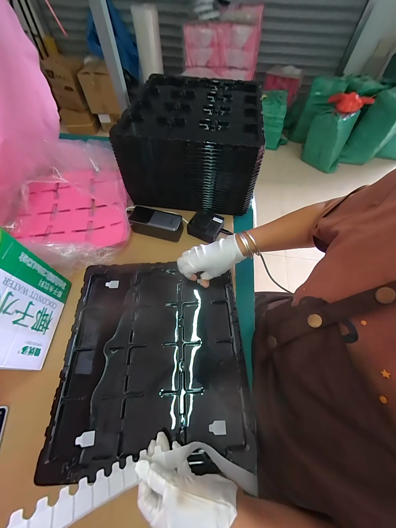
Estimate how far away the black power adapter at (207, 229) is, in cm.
53.1
